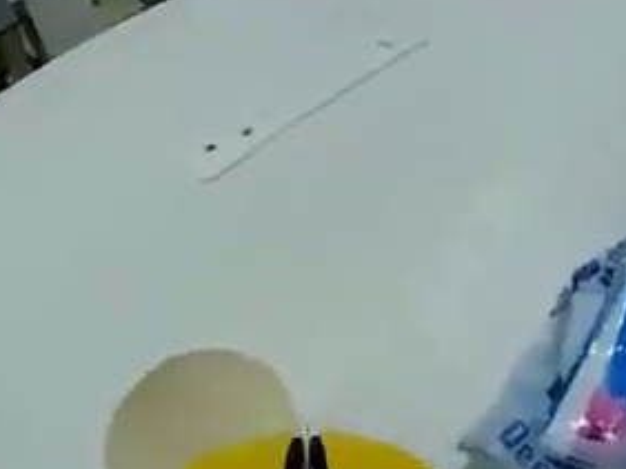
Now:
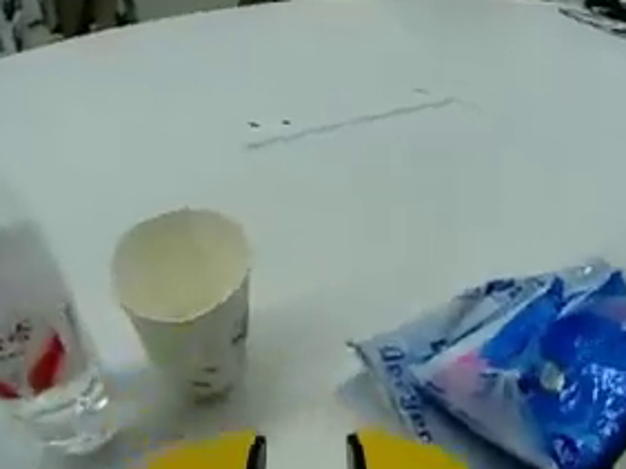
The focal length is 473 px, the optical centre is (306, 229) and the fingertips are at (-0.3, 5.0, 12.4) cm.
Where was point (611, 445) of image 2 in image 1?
out of view
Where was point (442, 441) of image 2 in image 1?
out of view
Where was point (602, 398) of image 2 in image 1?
out of view
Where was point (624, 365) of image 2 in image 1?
out of view
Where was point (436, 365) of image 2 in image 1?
[567, 424]
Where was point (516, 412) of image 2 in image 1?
out of view
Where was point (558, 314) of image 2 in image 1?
out of view
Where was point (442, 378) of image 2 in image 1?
[588, 448]
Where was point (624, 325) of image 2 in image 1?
out of view
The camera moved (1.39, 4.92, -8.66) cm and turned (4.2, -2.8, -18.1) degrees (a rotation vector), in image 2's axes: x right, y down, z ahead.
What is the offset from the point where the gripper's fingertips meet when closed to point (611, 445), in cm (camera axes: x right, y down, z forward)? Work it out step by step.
Match in image 1: out of view, so can't triangulate
Estimated depth: about 17.5 cm
Right of the camera: about 14.7 cm
Down from the camera: about 10.4 cm
Offset = (right, down, depth) - fingertips = (14.7, 10.4, 17.5) - (-0.3, 5.0, 12.4) = (15.0, 5.4, 5.1) cm
Would the fingertips close on that exact spot? no
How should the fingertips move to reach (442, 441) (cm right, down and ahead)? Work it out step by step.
Match in image 1: out of view, so can't triangulate
Estimated depth: about 21.3 cm
Right of the camera: about 6.8 cm
Down from the camera: about 10.6 cm
Offset = (right, down, depth) - fingertips = (6.8, 10.6, 21.3) - (-0.3, 5.0, 12.4) = (7.1, 5.6, 8.9) cm
Would the fingertips close on that exact spot? no
